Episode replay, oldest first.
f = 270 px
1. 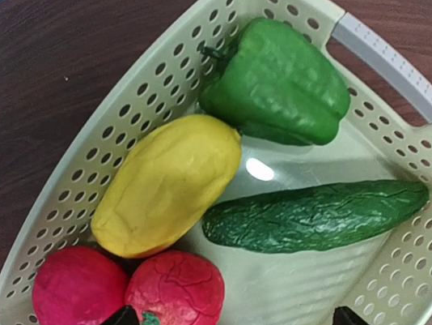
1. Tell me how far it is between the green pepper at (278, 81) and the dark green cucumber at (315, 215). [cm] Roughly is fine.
~8 centimeters
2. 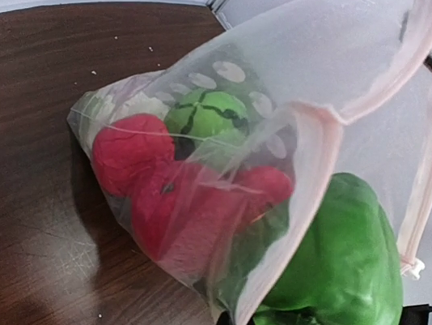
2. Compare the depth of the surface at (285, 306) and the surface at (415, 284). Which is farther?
the surface at (415, 284)
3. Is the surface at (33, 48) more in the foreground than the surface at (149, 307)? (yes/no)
no
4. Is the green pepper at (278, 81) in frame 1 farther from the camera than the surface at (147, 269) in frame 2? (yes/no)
no
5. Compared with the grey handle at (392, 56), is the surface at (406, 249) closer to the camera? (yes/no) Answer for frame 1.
no
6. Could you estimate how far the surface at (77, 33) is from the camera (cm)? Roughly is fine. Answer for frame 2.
~34 centimeters
